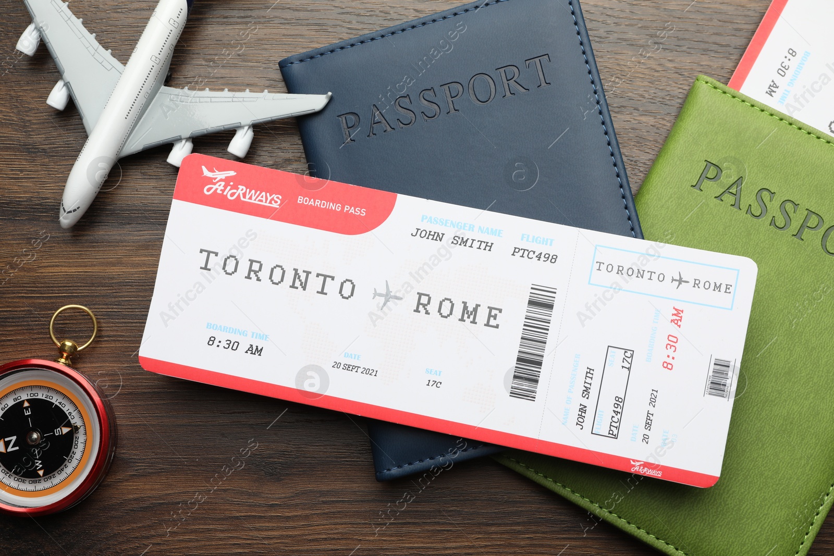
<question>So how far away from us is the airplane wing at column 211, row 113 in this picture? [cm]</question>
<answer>~21.9 cm</answer>
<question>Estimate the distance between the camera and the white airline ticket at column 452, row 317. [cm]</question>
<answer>~20.7 cm</answer>
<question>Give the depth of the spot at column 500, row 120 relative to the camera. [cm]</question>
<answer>~21.9 cm</answer>
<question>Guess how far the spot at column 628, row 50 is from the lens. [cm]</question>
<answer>~23.1 cm</answer>
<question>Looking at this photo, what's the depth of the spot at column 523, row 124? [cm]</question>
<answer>~21.9 cm</answer>
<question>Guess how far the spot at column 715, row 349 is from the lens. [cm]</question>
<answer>~20.5 cm</answer>
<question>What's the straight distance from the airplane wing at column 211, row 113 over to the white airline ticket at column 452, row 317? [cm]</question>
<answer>~10.8 cm</answer>
